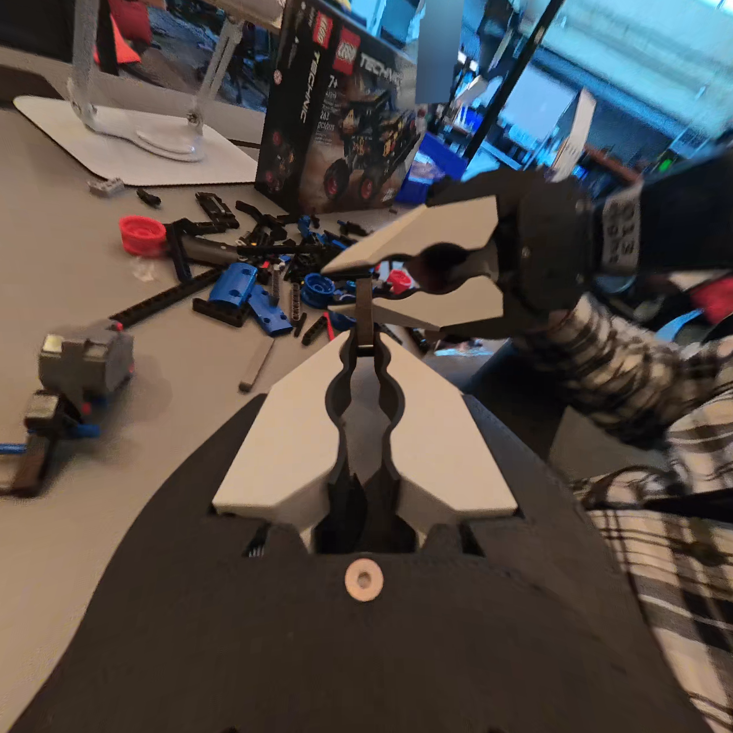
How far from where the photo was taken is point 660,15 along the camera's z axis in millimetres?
4110

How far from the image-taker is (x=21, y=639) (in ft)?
0.369

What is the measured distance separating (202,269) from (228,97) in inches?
147.91

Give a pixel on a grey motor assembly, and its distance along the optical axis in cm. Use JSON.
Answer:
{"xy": [85, 365], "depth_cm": 14.1}

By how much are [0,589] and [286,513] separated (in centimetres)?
14.5

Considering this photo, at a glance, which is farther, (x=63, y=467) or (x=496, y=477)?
(x=63, y=467)

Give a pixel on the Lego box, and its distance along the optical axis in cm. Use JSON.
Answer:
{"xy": [337, 119], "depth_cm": 35.4}

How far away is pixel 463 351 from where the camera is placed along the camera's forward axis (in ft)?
1.167

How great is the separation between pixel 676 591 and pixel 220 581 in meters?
0.223

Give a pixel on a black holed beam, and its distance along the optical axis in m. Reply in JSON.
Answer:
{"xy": [364, 313], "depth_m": 0.147}

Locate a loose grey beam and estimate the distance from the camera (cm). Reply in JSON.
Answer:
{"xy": [257, 365], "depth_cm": 22.6}

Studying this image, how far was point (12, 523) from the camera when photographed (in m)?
0.130

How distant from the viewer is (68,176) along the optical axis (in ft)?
0.921

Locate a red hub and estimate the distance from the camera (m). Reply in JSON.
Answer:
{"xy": [142, 236], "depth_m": 0.245}

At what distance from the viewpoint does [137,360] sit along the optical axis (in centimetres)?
19.8

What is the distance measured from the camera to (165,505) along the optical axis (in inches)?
2.52

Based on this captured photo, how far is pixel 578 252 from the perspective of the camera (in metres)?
0.182

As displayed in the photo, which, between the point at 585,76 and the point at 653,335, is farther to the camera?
the point at 585,76

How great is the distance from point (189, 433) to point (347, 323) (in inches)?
6.28

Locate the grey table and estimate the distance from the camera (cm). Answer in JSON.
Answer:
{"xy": [99, 555], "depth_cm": 13.4}

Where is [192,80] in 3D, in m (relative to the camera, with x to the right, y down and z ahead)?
(-1.574, -2.580, 2.777)

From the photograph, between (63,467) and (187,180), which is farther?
(187,180)

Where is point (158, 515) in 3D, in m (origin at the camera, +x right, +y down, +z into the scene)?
(-0.042, 0.030, 0.062)
